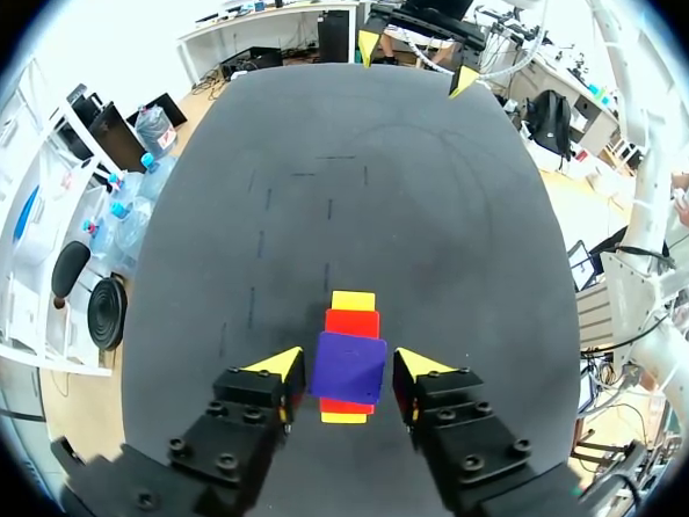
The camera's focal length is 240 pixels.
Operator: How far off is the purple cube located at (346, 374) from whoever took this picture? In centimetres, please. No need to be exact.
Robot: approx. 10 cm
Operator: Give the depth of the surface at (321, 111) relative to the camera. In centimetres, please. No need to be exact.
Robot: approx. 38 cm
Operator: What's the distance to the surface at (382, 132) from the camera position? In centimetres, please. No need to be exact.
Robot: approx. 36 cm
